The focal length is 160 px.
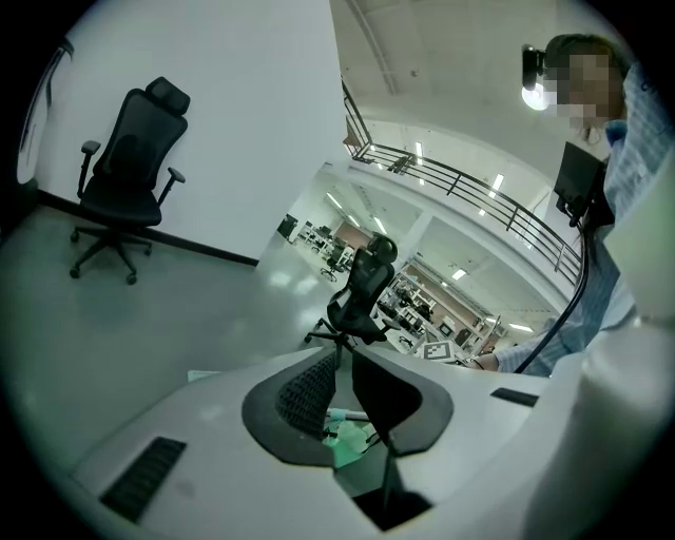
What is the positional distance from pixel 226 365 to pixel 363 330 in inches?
38.06

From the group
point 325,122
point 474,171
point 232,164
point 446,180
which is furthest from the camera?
point 474,171

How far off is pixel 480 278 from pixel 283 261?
16.181 feet

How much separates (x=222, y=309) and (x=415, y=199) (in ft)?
11.316

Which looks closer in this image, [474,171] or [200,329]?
[200,329]

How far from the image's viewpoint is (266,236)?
1825mm

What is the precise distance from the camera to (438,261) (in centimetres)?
422.9

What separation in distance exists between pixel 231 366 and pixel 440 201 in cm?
359.7

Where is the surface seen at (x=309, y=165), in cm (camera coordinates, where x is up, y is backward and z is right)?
(117.7, -159.7, -35.2)

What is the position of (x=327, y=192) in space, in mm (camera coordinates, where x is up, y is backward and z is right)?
(2535, -4958, -438)

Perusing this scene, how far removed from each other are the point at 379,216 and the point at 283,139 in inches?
162.29

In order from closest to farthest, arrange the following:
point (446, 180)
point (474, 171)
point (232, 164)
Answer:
point (232, 164), point (446, 180), point (474, 171)

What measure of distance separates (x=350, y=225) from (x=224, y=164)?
4.417 meters

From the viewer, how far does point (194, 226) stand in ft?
3.835

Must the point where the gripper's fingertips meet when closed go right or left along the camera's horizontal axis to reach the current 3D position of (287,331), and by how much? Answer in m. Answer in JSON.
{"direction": "left", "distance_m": 0.493}

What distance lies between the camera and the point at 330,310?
1374mm

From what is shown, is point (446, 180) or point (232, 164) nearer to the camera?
point (232, 164)

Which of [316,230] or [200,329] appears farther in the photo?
[316,230]

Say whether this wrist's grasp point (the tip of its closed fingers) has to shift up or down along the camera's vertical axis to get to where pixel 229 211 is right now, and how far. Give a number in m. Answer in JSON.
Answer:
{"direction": "up", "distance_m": 0.624}

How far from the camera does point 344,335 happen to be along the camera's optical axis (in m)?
1.533

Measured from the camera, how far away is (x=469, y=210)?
2.331m

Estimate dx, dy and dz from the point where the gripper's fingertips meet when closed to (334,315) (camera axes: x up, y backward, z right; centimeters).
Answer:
(-33.8, -117.9, -5.7)

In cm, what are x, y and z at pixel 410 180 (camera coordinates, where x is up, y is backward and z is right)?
(182.4, -289.4, 144.7)

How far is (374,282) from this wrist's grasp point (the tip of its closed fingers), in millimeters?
1045

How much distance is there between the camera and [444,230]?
284.7cm

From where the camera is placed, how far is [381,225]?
4.962 meters

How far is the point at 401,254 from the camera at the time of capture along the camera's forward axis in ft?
9.130
